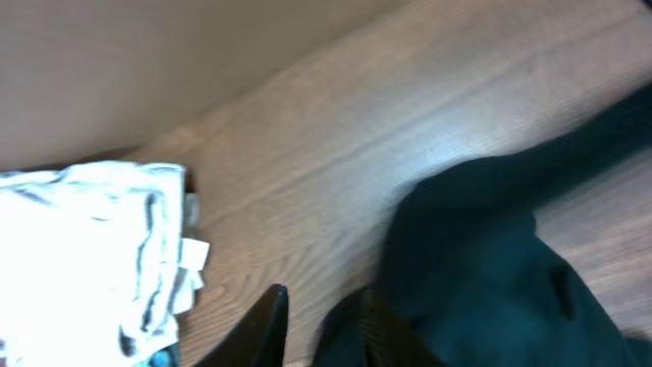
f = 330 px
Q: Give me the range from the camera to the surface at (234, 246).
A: Around 45.8 cm.
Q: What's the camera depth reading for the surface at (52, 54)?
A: Around 30.3 cm.
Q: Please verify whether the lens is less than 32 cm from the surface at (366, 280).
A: No.
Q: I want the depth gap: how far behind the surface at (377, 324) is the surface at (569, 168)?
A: Around 30.2 cm.
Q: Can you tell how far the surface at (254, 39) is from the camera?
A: Around 39.9 cm.
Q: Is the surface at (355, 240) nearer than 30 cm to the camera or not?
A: No.
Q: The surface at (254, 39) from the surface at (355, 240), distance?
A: Around 27.6 cm.
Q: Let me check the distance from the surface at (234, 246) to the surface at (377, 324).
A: Around 41.5 cm.
